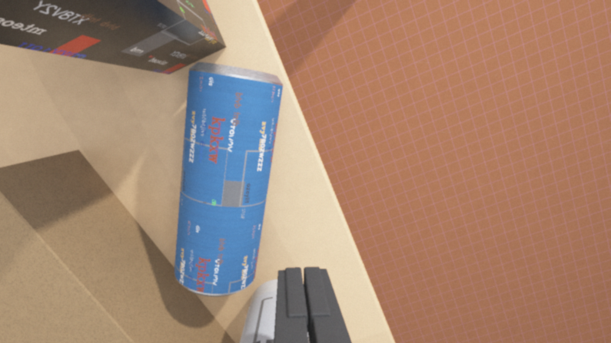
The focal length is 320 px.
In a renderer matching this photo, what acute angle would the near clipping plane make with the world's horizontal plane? 13 deg
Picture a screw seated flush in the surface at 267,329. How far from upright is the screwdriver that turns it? 90 deg
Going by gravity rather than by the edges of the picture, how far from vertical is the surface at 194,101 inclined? 50 deg
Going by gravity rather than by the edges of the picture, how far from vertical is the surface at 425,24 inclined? 90 deg
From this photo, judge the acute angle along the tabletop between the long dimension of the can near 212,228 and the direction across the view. 80 deg
